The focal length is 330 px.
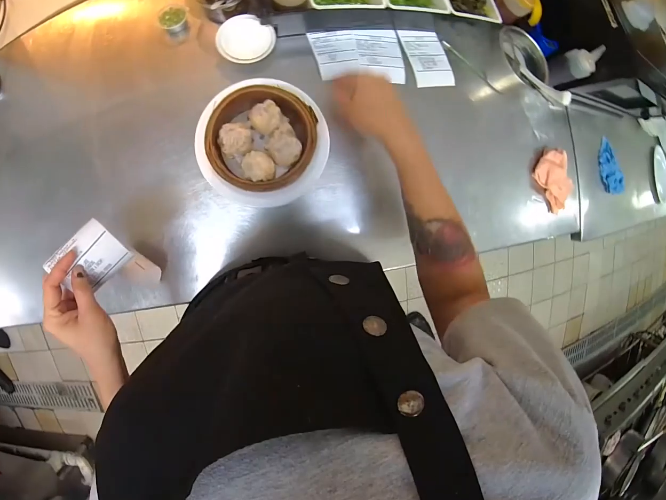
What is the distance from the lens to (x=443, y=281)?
14.07 inches

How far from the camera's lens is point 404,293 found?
577mm

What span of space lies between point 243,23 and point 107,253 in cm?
38.2

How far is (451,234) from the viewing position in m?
0.353

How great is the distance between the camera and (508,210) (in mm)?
551

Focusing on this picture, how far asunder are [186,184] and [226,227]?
0.089 meters

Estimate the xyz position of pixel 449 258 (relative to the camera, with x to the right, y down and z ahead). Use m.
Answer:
(0.131, 0.008, 0.351)

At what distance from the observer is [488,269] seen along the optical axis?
4.878ft

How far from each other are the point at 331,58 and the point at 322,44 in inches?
1.24

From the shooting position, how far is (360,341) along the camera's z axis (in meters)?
0.185

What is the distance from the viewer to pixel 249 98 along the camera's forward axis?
39.5 cm

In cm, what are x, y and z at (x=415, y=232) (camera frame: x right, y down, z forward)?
(9.6, -2.0, 37.2)

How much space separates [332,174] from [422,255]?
264 millimetres

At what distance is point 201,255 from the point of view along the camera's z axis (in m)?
0.477

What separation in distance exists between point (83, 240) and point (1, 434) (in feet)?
8.079

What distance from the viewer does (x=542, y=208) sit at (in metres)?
0.570

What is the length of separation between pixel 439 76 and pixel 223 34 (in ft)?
1.159

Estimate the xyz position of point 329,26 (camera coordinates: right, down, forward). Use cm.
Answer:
(1.8, -36.0, 44.9)
